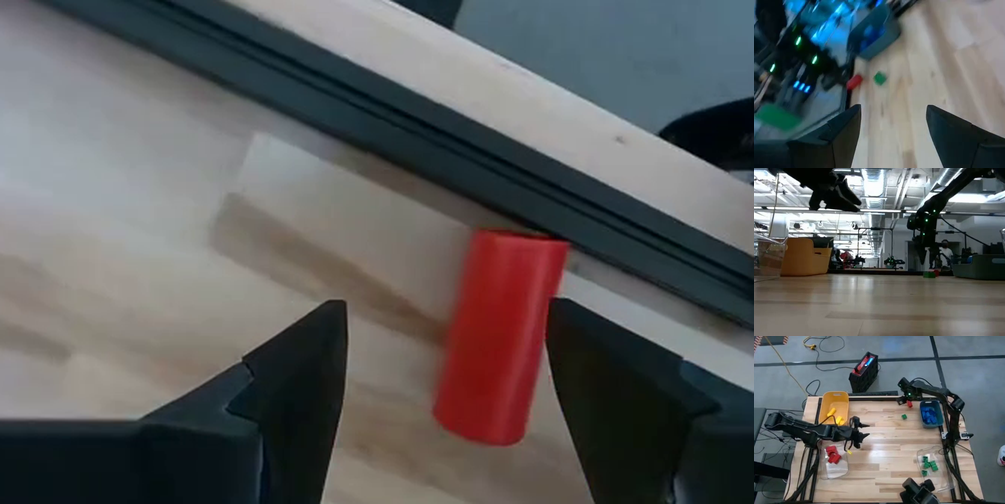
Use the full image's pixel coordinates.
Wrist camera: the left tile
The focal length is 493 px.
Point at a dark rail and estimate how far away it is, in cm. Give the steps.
Pixel: (407, 123)
Edges: (379, 155), (410, 89)
Apparent size = sqrt((410 - 379)**2 + (155 - 89)**2) = 73 px
True size ~ 2.1 cm
Depth = focal length * true size / apparent size = 493 * 2.1 / 73 = 14.2 cm
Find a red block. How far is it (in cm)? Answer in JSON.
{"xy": [499, 336], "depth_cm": 14.0}
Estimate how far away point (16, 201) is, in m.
0.15
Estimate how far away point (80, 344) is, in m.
0.16
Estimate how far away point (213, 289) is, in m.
0.16
